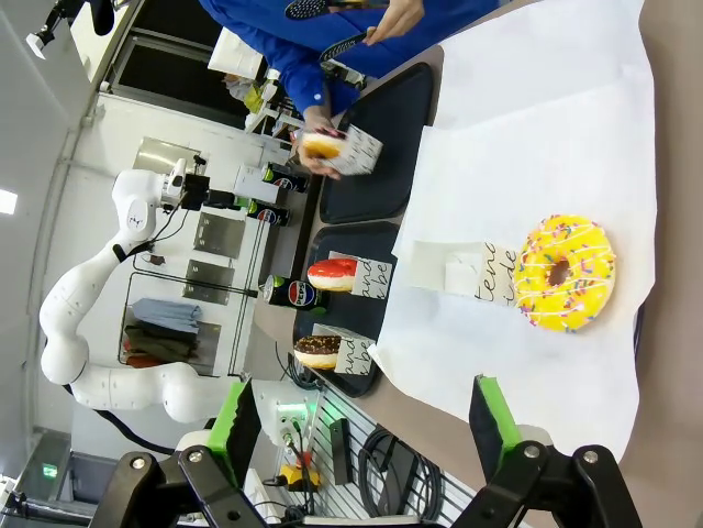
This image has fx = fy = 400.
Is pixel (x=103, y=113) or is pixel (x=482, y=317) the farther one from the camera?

Pixel (x=103, y=113), by depth.

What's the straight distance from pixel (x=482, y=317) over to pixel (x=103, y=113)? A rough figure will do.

It comes to 475 cm.

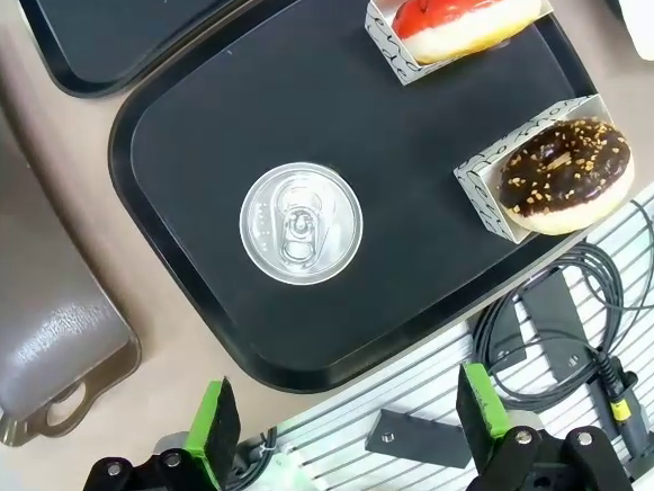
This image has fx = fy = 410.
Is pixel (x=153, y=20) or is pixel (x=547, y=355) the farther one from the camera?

Pixel (x=547, y=355), by depth.

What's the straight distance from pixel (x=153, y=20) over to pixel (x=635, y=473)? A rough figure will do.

It comes to 90 cm.

